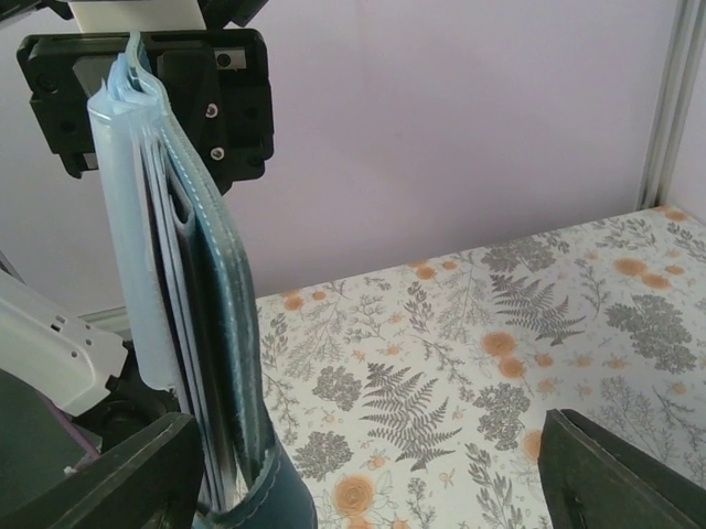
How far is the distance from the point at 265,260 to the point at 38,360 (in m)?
0.391

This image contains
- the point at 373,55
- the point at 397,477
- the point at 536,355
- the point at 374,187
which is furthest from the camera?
the point at 374,187

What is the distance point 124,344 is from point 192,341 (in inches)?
15.85

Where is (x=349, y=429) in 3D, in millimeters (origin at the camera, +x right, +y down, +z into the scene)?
(-4, 182, 521)

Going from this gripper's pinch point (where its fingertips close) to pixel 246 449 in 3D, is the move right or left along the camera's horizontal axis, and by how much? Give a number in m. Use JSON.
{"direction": "left", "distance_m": 0.027}

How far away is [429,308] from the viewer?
654 mm

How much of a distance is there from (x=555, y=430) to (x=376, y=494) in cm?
41.4

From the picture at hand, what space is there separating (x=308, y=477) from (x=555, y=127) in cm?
58.3

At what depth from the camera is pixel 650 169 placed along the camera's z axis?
29.52 inches

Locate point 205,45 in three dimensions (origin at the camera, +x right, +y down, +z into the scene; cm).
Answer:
(-6.1, -9.1, 19.9)

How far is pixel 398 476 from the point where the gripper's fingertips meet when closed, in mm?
414

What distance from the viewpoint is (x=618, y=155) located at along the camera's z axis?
0.733 metres

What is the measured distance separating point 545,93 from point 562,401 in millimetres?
425

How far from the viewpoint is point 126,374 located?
1.403 ft

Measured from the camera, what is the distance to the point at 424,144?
678 millimetres

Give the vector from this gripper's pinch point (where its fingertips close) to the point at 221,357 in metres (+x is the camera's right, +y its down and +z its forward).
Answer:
(-0.031, -0.016, 0.000)

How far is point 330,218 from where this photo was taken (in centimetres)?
72.4

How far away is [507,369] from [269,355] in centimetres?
30.6

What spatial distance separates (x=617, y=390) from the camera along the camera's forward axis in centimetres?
49.8

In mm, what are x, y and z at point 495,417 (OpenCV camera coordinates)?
(153, 163, 499)

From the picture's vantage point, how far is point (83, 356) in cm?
40.4

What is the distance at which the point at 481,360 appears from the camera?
56.4cm

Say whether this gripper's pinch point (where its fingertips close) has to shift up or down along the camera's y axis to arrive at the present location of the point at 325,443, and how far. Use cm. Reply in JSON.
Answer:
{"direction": "down", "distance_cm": 16.0}

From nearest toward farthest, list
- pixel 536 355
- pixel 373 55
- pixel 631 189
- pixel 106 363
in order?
pixel 106 363 < pixel 536 355 < pixel 373 55 < pixel 631 189

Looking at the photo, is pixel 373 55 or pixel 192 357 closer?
pixel 192 357

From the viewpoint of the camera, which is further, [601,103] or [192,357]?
[601,103]

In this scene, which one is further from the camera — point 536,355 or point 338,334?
point 338,334
